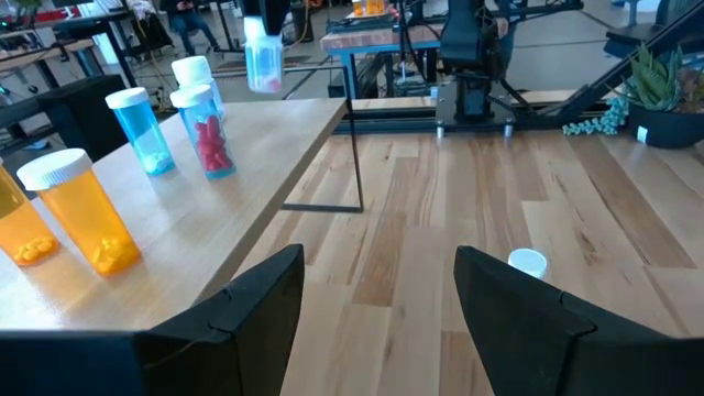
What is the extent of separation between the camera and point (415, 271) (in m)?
0.36

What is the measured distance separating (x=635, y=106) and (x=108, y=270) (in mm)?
613

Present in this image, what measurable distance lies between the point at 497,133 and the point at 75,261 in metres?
0.57

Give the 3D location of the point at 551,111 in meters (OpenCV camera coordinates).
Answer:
(0.314, -0.142, 0.563)

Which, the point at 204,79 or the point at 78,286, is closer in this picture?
the point at 78,286

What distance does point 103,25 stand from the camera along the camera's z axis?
3551 millimetres

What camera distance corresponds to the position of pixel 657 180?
425 mm

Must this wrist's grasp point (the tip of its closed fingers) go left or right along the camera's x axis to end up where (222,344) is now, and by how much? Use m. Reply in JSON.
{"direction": "left", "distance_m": 0.030}

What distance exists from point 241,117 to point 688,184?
514mm

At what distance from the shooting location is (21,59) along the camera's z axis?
115.54 inches

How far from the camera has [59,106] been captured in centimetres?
264.9

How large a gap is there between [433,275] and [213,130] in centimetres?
23.8

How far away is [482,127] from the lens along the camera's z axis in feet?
1.91

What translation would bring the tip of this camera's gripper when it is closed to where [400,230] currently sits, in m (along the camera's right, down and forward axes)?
(0.044, 0.015, 0.305)

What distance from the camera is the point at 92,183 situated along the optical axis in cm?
16.9

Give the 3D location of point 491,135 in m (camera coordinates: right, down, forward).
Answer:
(0.224, -0.107, 0.582)

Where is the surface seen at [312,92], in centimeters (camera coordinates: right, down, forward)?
(-39.8, -103.6, 341.4)

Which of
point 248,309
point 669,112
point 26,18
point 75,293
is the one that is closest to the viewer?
point 248,309

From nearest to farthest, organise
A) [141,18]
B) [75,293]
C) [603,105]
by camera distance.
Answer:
1. [75,293]
2. [603,105]
3. [141,18]

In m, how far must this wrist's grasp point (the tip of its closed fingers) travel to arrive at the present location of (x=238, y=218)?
0.13

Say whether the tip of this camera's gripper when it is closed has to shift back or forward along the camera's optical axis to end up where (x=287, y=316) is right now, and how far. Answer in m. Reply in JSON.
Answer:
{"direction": "back", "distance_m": 0.023}

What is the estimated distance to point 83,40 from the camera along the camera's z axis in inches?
130.35

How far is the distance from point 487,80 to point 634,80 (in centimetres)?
18.9

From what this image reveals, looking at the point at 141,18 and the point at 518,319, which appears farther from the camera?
the point at 141,18

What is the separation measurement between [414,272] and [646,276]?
0.21 m

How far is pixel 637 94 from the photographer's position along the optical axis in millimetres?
471

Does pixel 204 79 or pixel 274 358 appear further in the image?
pixel 204 79
